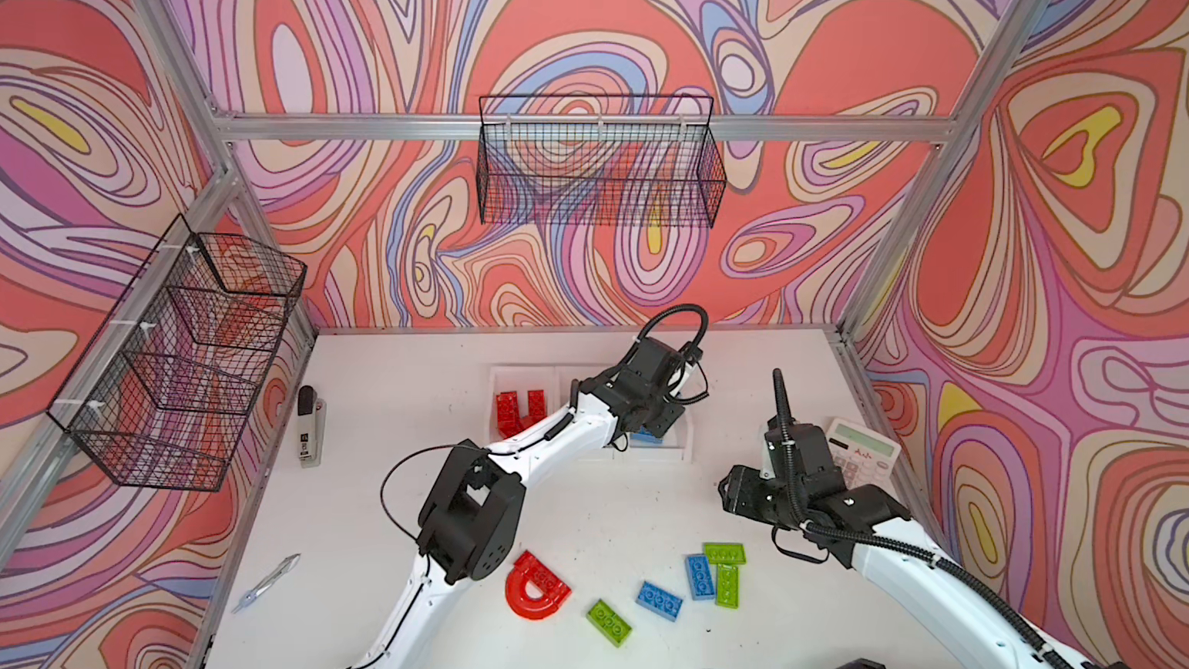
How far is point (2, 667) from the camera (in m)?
0.567
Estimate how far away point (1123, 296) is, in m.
0.668
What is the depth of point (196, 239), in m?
0.836
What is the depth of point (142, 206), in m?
0.779
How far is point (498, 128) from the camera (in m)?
0.906
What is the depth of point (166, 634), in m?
0.813
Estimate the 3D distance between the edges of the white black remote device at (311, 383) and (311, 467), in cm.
16.8
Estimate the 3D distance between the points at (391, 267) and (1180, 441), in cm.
119.1
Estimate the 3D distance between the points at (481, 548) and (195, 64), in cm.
84.6
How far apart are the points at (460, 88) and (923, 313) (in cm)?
91.1
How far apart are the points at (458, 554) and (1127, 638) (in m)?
0.784
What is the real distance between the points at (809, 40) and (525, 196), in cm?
51.4
